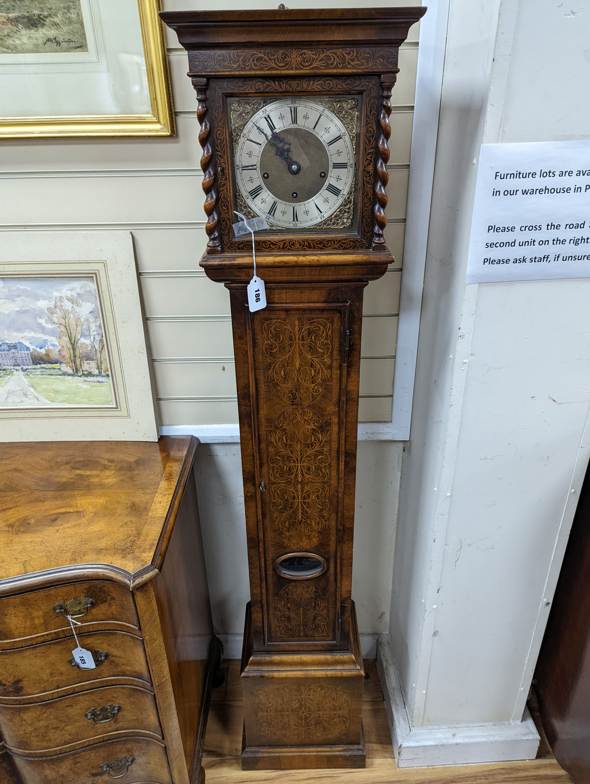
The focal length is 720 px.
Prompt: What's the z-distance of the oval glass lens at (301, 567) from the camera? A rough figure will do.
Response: Depth: 1.7 m.

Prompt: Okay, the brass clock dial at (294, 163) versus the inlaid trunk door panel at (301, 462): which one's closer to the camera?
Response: The brass clock dial sits closer.

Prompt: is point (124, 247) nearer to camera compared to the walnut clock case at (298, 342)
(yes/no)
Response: No

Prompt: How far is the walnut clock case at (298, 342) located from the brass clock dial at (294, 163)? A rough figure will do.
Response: Roughly 0.4 m.

